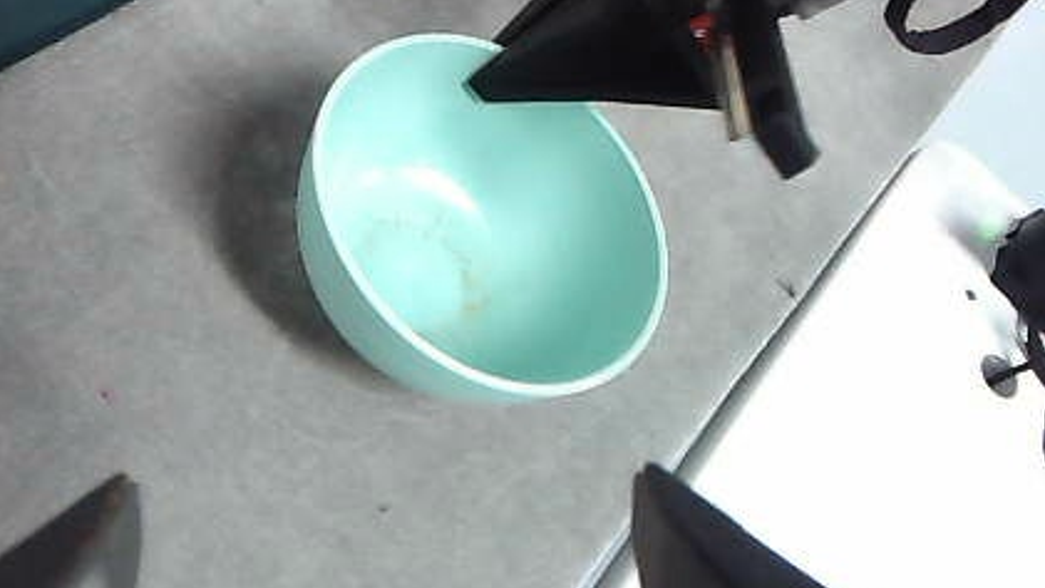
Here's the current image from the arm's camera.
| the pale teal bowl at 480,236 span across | 118 millimetres |
